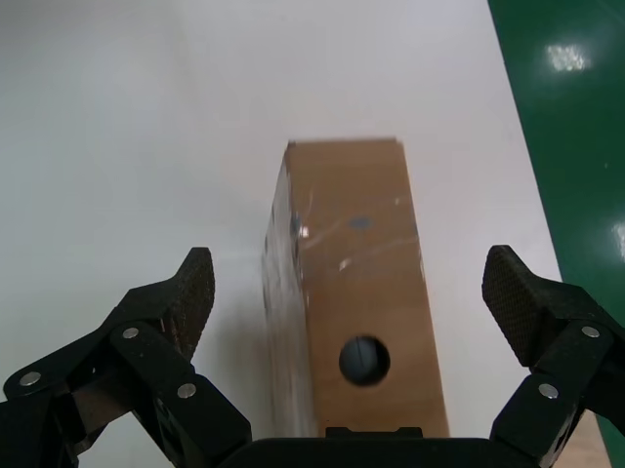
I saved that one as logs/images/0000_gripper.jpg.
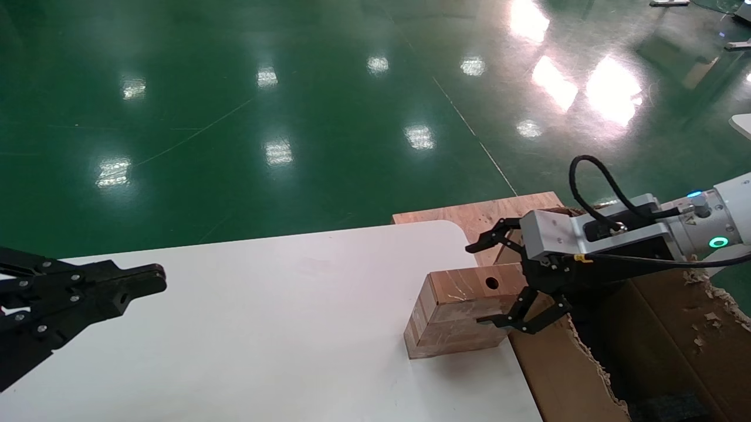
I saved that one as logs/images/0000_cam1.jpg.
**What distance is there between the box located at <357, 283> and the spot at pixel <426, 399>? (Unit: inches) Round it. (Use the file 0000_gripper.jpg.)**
2

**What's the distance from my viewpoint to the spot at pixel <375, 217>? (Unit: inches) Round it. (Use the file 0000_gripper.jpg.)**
7

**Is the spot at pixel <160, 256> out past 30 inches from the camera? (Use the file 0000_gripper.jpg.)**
no

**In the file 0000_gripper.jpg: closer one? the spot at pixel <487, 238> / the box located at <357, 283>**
box located at <357, 283>

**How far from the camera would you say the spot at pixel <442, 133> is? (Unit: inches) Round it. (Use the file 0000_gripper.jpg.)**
18

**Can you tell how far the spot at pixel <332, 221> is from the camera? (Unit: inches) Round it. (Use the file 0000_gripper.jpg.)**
7

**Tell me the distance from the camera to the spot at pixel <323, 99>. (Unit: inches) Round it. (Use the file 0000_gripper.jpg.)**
18

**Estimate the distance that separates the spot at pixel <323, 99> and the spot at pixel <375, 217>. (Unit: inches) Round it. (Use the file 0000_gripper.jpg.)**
12

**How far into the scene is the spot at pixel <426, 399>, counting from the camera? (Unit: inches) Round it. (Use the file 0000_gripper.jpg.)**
6

